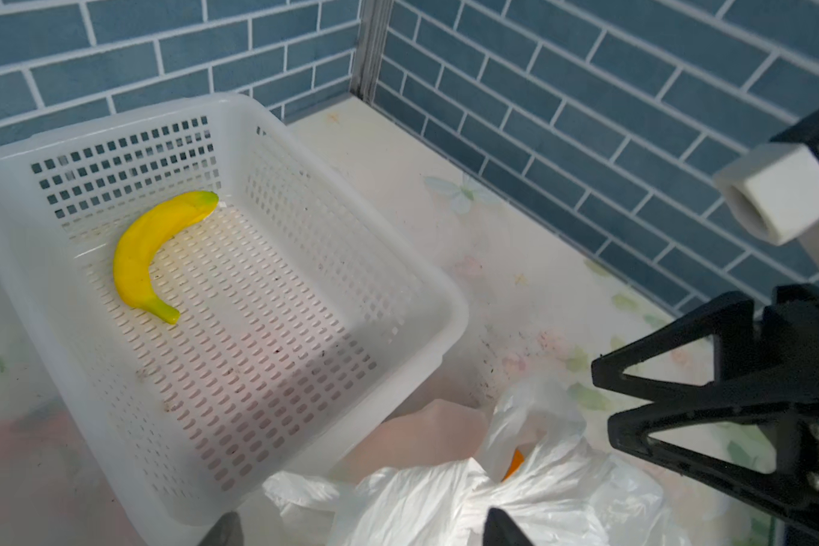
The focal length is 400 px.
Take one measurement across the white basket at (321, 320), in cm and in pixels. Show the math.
Actual size ≈ 26.1 cm
Opposite edges: (51, 374), (357, 193)
Apparent size = √((357 - 51)² + (374 - 193)²) = 356 px
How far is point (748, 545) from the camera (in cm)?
37.5
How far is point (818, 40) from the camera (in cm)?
38.2
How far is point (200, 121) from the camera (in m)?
0.422
